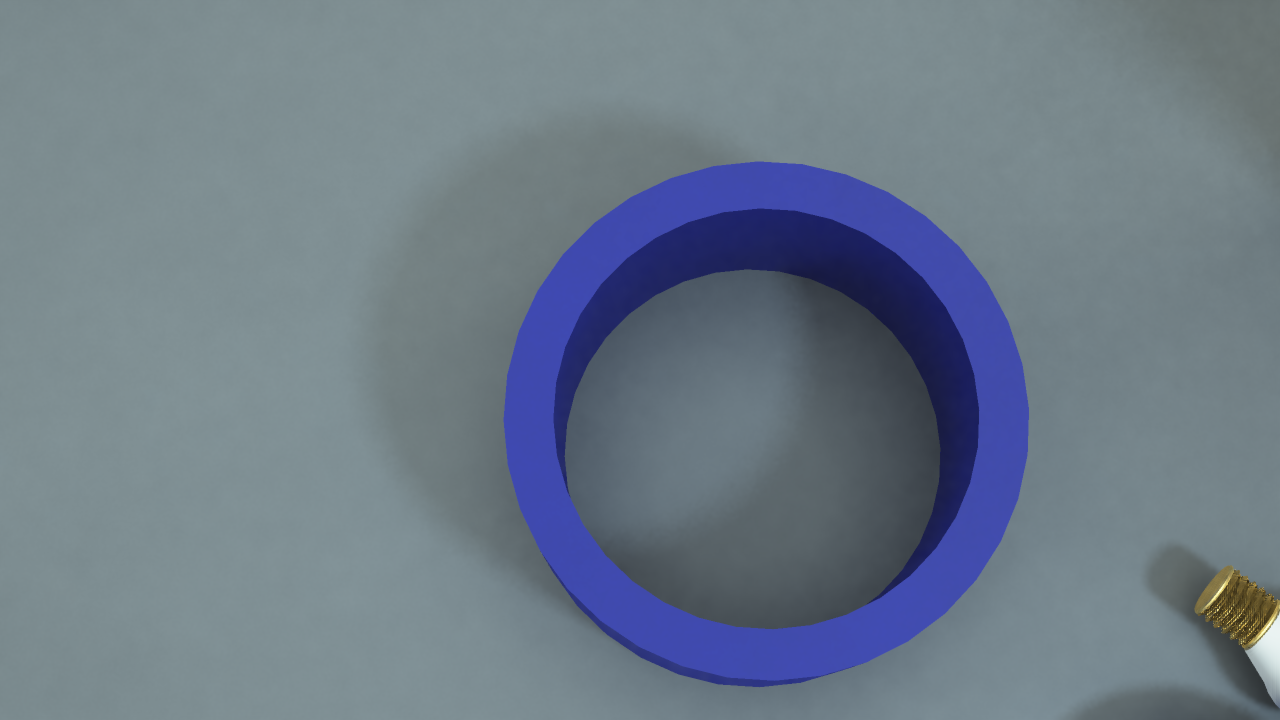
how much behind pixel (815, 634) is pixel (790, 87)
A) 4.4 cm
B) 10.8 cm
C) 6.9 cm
C
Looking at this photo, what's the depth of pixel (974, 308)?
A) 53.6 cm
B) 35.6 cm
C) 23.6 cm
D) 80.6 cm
B
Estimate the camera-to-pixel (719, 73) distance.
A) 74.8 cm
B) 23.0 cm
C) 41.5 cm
C
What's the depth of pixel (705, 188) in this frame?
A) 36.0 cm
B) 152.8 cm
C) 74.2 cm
A
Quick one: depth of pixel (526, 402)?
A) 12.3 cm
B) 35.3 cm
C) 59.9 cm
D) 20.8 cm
B
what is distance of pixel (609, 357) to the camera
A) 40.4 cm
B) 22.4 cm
A
